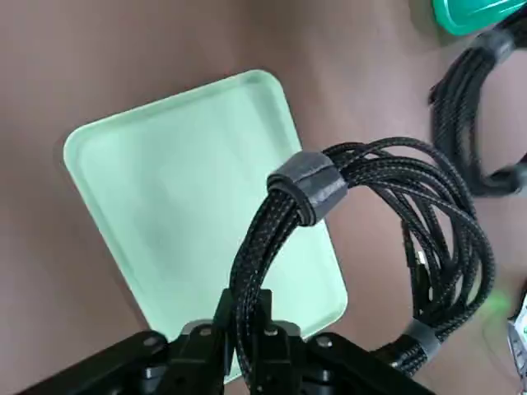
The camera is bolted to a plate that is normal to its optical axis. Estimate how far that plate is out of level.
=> ~20 degrees
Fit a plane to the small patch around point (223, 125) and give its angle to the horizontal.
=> ~1 degree
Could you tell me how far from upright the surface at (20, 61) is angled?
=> ~90 degrees
